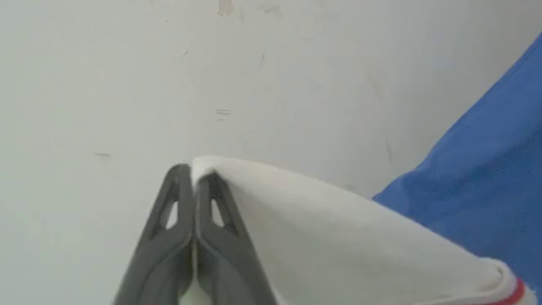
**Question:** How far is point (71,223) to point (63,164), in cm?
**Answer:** about 5.5 cm

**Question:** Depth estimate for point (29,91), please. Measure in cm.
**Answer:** about 31.4 cm

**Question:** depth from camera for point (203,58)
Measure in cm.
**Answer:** about 36.7 cm

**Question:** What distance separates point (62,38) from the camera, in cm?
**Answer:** about 31.7 cm

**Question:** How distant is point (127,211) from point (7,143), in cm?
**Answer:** about 12.2 cm

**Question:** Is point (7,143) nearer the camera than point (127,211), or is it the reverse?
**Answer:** point (7,143)

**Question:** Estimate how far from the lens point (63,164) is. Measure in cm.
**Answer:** about 33.6 cm

